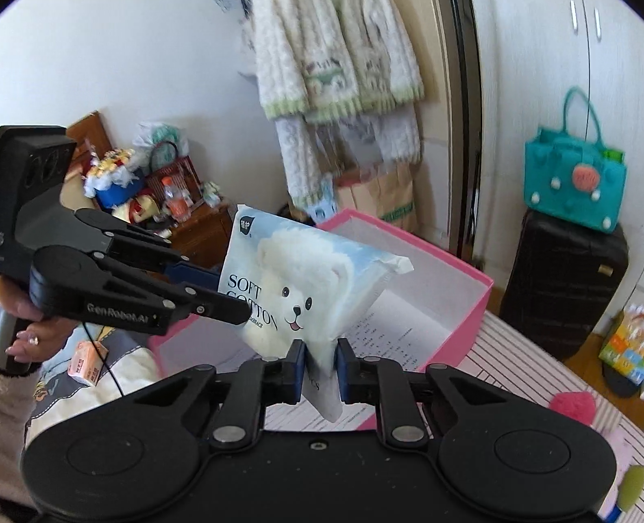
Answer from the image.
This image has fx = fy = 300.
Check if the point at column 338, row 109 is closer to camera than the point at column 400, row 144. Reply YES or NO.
YES

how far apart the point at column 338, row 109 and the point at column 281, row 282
Around 0.827 m

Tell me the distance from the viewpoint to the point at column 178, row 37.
Around 0.928 m

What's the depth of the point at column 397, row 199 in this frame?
Around 1.149 m

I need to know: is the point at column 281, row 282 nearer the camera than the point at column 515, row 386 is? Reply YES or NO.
YES

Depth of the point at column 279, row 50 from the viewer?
Around 0.683 m

